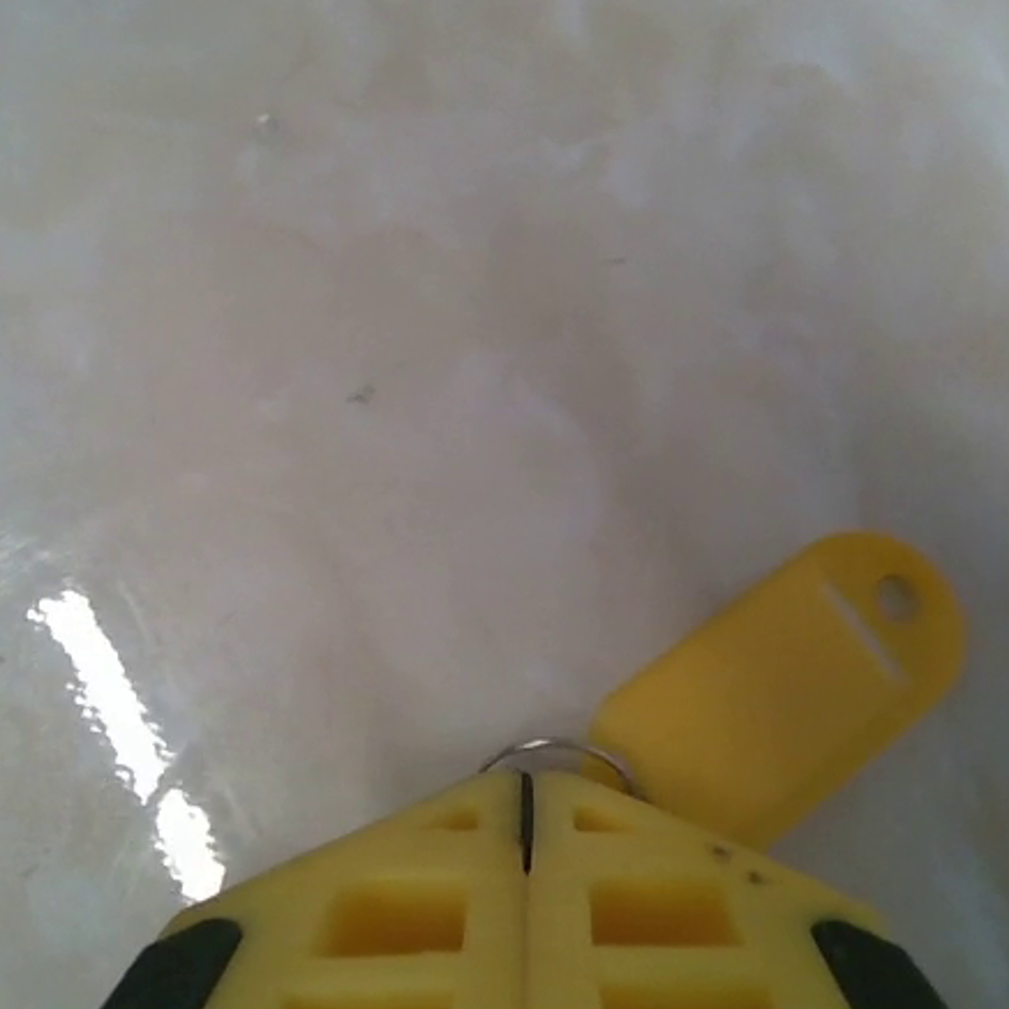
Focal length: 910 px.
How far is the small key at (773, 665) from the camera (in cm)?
10.0
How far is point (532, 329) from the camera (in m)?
0.11
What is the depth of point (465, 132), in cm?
11.3
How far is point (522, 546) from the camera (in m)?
0.10
